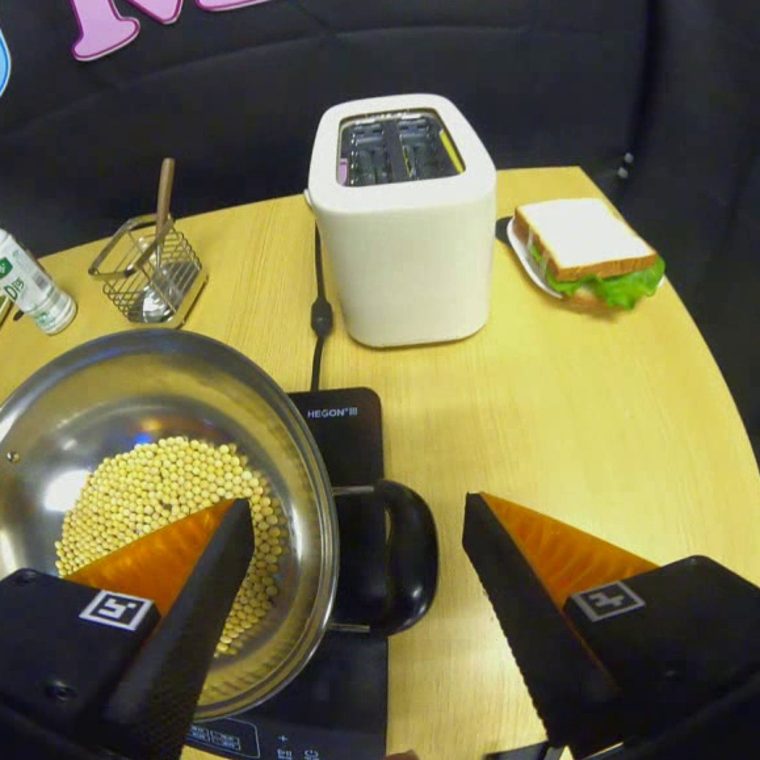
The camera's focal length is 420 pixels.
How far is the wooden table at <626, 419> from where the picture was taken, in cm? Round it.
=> It's roughly 26 cm from the lens.
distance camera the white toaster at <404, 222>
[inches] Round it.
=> The depth is 9 in.
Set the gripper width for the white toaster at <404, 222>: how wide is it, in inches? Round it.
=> I'd estimate 4 in.
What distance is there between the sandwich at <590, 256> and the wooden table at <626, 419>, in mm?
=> My estimate is 150 mm.
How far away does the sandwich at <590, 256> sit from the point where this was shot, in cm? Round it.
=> It's roughly 30 cm from the lens.
